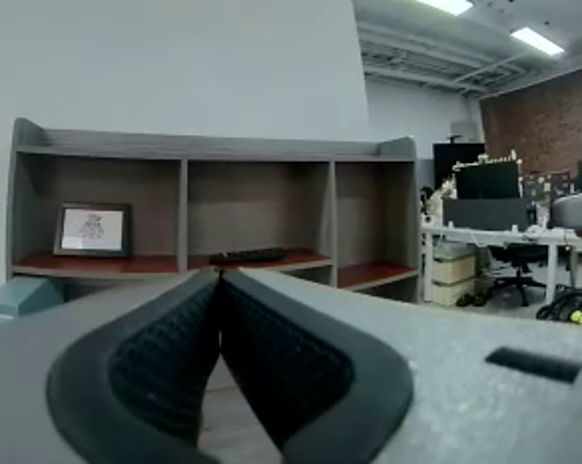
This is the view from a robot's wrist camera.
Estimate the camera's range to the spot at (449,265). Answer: approximately 278.8 centimeters
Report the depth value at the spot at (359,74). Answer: approximately 80.0 centimeters
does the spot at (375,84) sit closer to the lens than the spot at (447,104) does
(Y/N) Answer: Y
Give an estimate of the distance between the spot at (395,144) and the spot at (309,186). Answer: approximately 27.0 centimeters
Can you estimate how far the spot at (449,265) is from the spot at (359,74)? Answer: approximately 244.9 centimeters
